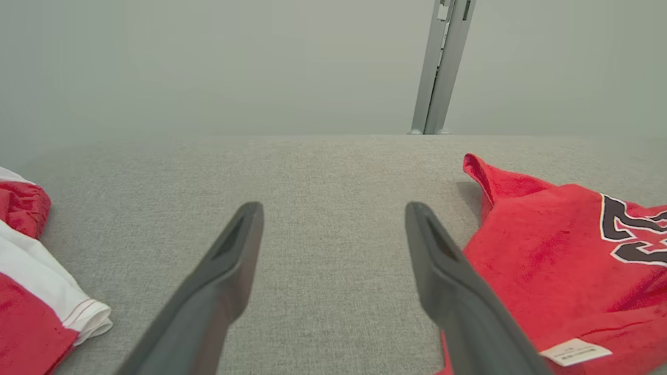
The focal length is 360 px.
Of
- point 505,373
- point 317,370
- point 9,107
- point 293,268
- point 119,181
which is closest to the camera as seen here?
point 505,373

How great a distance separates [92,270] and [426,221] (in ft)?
0.84

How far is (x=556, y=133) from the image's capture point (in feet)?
2.76

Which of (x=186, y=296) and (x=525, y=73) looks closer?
(x=186, y=296)

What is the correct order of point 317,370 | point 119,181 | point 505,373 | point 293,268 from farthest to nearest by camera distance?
point 119,181 > point 293,268 > point 317,370 > point 505,373

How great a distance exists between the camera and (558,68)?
752 millimetres

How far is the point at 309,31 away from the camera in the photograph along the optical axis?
65.6 cm

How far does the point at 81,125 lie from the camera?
694 mm

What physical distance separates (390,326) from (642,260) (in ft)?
0.61

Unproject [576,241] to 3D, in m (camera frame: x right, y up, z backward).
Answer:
(0.188, -0.042, -0.280)

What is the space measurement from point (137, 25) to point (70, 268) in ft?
1.71

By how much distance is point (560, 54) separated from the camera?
2.416 feet

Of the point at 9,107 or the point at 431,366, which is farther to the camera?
the point at 9,107

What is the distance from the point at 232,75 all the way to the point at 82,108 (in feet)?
1.00

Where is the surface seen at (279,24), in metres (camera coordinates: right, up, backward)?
(-0.096, 0.294, -0.643)

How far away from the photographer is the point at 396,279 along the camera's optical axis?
10.18 inches

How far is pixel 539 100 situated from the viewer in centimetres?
79.0

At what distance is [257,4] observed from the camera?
619 millimetres

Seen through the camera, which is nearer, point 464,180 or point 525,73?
point 464,180

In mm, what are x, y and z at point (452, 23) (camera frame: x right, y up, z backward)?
(223, 310, -683)

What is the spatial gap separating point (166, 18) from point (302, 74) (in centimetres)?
25.9

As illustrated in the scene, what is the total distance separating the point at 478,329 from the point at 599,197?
0.30 m

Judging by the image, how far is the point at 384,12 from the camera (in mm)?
656
